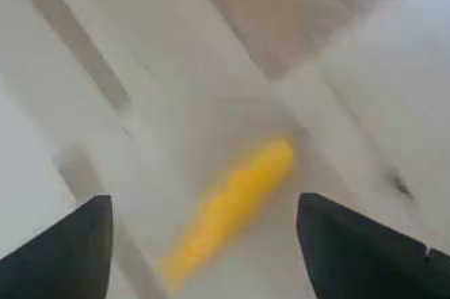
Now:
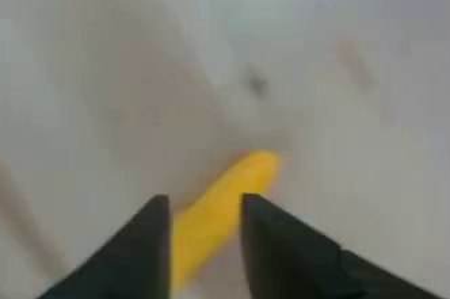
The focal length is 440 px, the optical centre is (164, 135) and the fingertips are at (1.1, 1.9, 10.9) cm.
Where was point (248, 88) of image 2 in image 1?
[390, 186]
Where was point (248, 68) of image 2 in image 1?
[384, 163]
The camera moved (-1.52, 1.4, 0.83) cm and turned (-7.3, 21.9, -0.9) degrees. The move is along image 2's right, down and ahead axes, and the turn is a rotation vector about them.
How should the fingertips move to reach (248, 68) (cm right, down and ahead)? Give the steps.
Match in image 1: (384, 163)
Lens distortion: small
With the camera's turn undone = (384, 163) rotated by (7.3, -21.9, 0.9) degrees = (200, 108)
Disparity in x = 200 − 248 = -48 px
Pixels from centre = 200 − 164 = 36 px
Depth = (focal length × move right − pixels from centre × move ahead) / disparity = (440 × (-1.52) − 36 × 0.83) / (-48) = (-668.8 − 29.88) / (-48) = -698.68 / (-48) = 14.6 cm
Right of the camera = (x − centre x) × depth / focal length = (248 − 164) × 14.6 / 440 = 2.8 cm
Down from the camera = (y − centre y) × depth / focal length = (68 − 135) × 14.6 / 440 = -2.2 cm
Offset = (right, down, depth) − fingertips = (2.8, -2.2, 14.6) − (1.1, 1.9, 10.9) = (1.7, -4.1, 3.7) cm
Would the fingertips close on that exact spot? no
